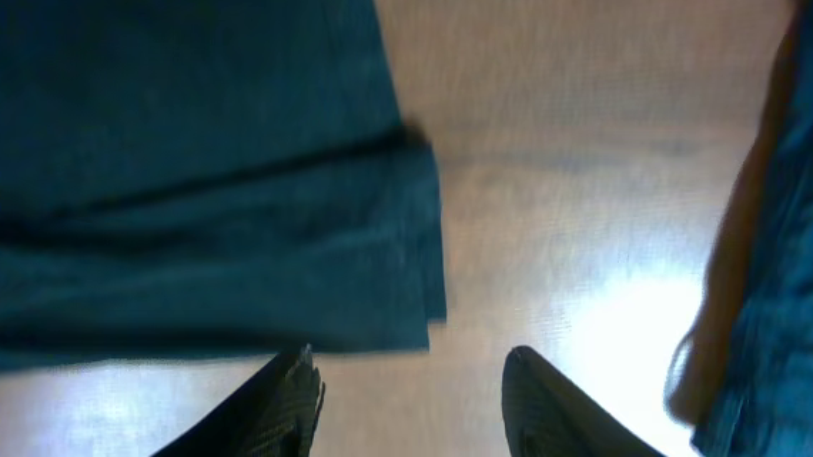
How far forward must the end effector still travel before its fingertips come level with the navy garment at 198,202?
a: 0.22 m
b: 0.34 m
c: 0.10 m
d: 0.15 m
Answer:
d
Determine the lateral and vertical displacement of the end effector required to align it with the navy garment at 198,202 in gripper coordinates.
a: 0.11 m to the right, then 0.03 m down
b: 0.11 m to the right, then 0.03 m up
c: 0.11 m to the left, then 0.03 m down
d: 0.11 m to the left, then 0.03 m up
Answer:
c
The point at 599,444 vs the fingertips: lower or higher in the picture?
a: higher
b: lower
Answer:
b
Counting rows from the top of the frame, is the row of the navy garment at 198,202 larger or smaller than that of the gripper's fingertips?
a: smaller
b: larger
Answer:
a
